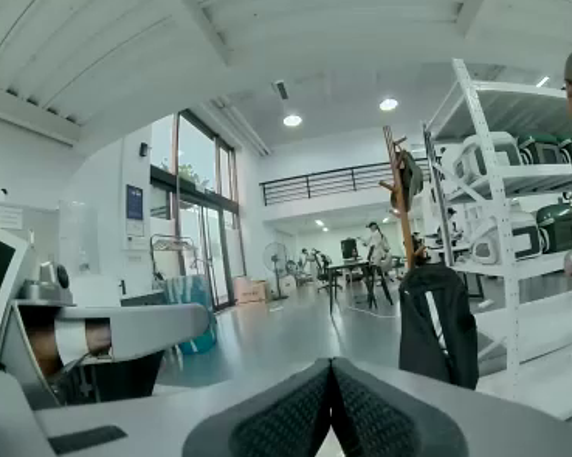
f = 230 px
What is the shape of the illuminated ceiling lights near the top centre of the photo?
The illuminated ceiling lights appear round.

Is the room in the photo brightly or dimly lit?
Brightly lit

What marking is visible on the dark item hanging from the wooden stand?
A white stripe

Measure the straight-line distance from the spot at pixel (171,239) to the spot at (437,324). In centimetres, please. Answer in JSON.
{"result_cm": 406}

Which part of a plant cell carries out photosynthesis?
The chloroplast

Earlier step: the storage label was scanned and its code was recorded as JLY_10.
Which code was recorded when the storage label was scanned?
JLY_10

